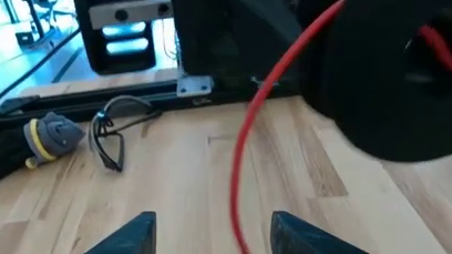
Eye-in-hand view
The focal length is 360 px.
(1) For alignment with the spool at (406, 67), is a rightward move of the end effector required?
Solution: Yes
